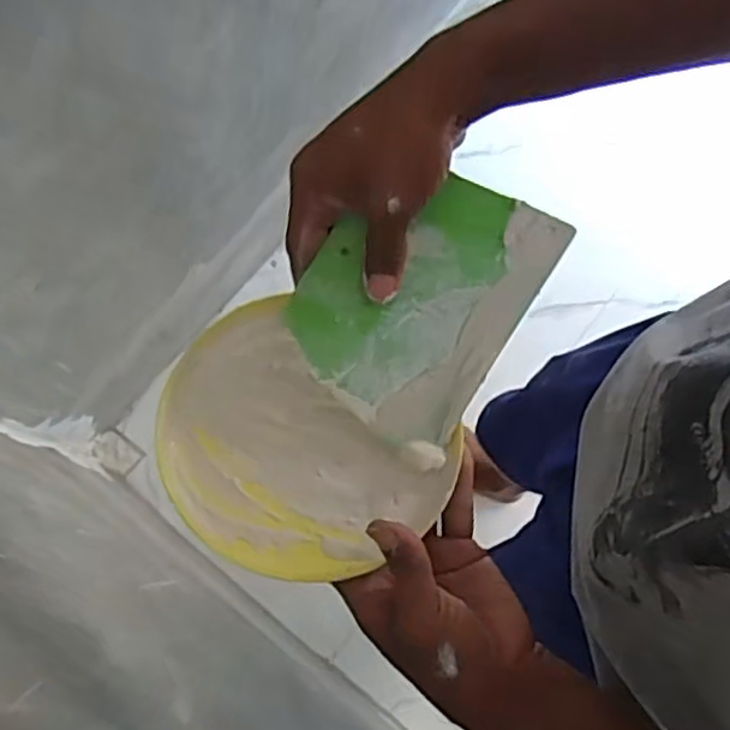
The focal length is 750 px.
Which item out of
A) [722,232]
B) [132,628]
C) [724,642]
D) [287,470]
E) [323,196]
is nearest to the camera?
[724,642]

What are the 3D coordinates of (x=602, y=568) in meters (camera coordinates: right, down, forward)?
(0.142, 0.122, 0.450)

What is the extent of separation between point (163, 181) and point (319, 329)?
52.0 centimetres

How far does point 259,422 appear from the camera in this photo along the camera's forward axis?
465 mm

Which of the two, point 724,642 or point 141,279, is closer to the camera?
point 724,642

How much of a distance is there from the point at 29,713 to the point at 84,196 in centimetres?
53.4

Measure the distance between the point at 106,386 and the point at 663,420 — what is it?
3.153 ft

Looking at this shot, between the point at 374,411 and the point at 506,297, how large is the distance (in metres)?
0.10

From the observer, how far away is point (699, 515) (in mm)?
348

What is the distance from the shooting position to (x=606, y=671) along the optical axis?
18.13 inches

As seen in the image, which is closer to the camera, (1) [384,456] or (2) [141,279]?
(1) [384,456]

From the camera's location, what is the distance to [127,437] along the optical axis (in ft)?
4.48

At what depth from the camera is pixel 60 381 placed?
101.5 cm

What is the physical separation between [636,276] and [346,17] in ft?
2.58

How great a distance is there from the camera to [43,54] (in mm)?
573

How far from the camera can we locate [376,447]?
1.513 ft

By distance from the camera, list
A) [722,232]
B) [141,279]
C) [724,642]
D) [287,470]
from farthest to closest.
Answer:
[722,232], [141,279], [287,470], [724,642]

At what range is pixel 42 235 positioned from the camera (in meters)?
0.75

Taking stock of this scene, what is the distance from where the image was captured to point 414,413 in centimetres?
45.5

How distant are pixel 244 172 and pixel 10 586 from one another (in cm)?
70.3

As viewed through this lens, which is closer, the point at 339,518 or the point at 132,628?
the point at 339,518

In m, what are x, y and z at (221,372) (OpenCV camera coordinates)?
(-0.090, 0.005, 0.473)

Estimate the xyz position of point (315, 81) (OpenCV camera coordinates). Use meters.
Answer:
(-0.070, -0.402, 1.061)
